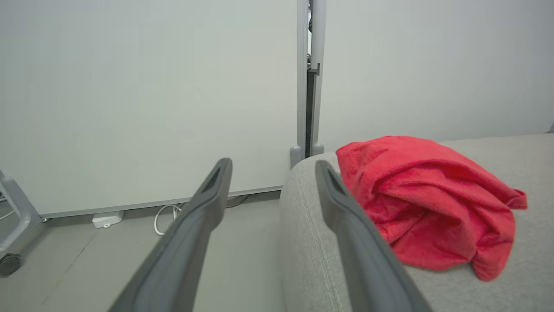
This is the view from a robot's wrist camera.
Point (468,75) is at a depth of 676 mm.
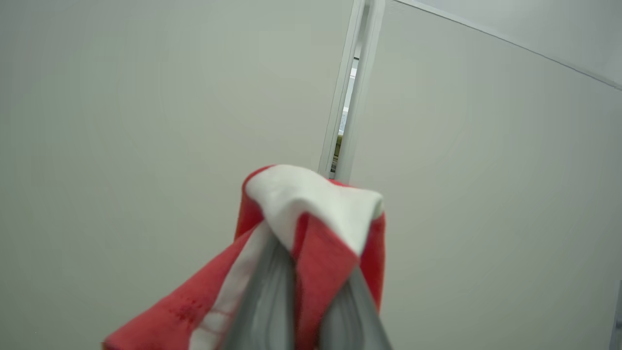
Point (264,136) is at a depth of 519 mm.
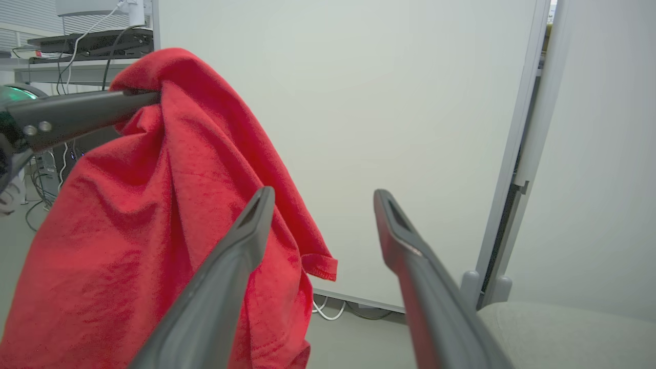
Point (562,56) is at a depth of 498 mm.
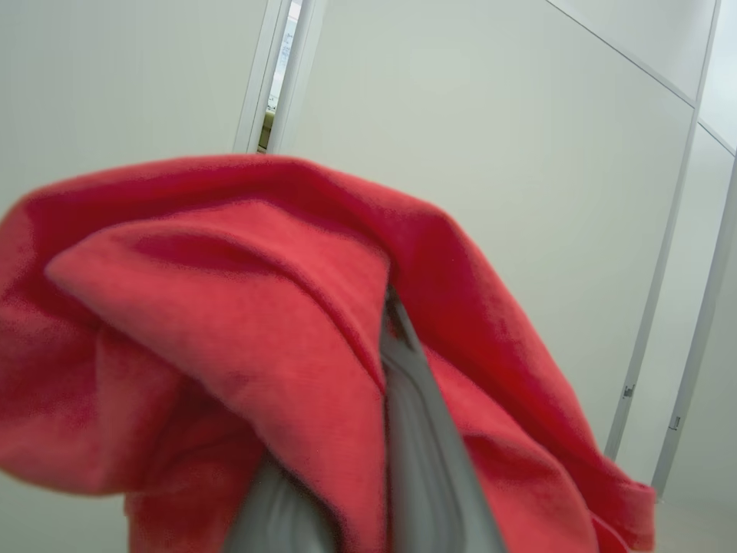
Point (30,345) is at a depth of 71 mm.
